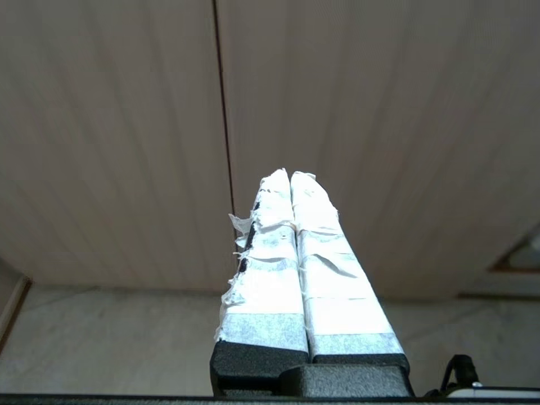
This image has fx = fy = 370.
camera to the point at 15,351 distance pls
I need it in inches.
27.1 in

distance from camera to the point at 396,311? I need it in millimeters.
764 mm

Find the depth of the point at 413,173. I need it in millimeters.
430 mm

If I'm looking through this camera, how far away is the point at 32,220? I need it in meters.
0.534 m

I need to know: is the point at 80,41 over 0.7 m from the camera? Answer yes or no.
no

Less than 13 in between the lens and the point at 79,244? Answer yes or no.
no

